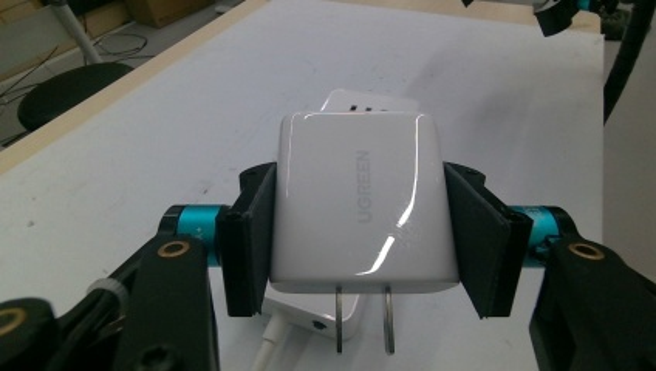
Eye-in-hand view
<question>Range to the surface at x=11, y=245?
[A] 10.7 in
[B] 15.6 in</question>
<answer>A</answer>
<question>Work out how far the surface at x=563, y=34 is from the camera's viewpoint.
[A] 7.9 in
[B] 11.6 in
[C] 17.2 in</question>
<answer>C</answer>
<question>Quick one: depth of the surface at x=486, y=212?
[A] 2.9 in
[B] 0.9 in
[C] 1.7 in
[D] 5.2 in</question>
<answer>A</answer>
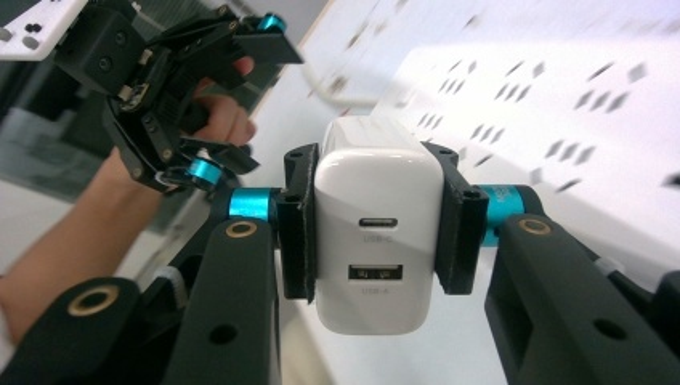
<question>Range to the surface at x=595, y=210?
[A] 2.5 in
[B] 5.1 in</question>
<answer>B</answer>
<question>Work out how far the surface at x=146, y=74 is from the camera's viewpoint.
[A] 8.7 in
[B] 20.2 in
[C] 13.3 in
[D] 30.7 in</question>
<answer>A</answer>
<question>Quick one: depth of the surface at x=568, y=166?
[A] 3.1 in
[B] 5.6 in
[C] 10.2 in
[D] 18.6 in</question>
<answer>B</answer>
